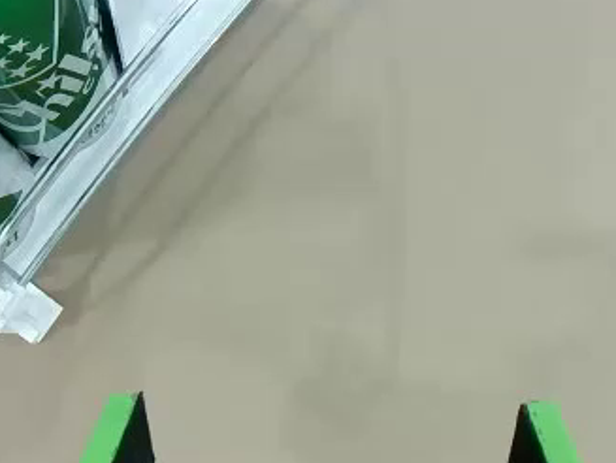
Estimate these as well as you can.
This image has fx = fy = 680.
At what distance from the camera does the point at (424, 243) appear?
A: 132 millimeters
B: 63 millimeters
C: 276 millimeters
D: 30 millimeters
C: 276 millimeters
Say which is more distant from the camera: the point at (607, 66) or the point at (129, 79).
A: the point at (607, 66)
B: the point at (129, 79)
A: the point at (607, 66)
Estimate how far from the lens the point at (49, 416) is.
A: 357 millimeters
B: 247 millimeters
B: 247 millimeters
